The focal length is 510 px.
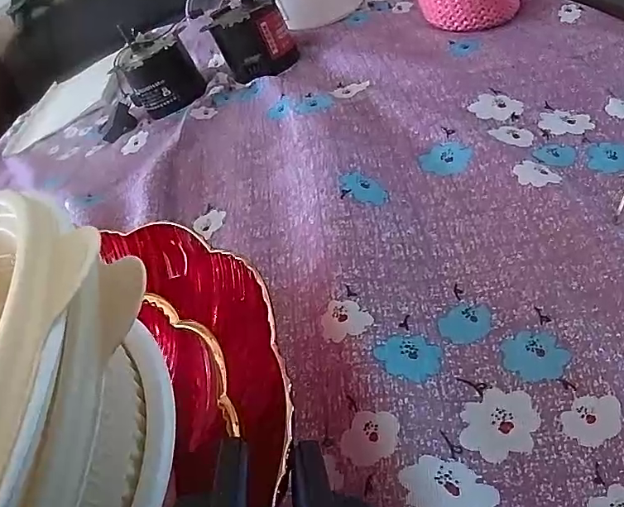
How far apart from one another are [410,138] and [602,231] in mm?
110

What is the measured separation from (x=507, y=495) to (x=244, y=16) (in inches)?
13.99

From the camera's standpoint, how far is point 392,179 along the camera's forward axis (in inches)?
9.07

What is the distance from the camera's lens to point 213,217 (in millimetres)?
267

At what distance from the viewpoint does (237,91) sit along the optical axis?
1.228 feet

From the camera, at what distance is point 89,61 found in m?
1.425

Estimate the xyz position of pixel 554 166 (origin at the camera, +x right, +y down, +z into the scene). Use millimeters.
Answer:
(107, -41, 204)

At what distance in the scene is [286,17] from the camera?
1.408ft

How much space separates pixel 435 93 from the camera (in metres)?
0.273

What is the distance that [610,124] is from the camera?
0.693 feet

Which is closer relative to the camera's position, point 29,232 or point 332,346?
point 29,232

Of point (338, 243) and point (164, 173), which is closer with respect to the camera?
point (338, 243)

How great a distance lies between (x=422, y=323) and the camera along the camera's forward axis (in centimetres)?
17.1

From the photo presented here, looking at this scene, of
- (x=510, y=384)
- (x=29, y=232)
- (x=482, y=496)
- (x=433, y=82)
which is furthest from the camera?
(x=433, y=82)

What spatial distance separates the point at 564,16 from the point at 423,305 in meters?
0.264

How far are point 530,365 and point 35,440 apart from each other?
138 millimetres

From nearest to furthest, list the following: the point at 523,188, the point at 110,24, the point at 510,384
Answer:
the point at 510,384, the point at 523,188, the point at 110,24

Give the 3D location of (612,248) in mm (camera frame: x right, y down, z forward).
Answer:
(112, -5, 165)

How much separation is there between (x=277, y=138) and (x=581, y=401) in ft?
0.721

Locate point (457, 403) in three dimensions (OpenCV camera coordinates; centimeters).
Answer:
(4.5, 4.5, 14.7)

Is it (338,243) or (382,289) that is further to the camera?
(338,243)

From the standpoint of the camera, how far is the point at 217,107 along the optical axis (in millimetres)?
368

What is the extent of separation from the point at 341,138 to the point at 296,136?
2.9 cm
